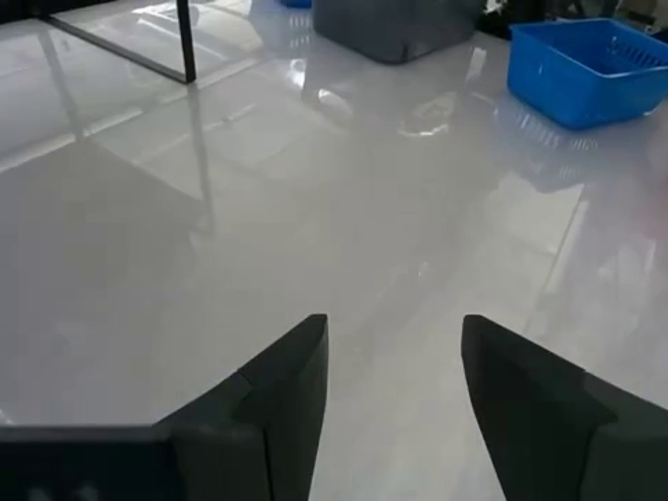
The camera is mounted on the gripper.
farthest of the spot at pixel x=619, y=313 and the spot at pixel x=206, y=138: The spot at pixel x=206, y=138.
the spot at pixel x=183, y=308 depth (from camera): 10 in.
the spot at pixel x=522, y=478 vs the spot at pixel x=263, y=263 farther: The spot at pixel x=263, y=263.
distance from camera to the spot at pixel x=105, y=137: 13 in.
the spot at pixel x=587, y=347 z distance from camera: 10 in.
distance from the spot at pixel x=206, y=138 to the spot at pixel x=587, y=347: 12 in.
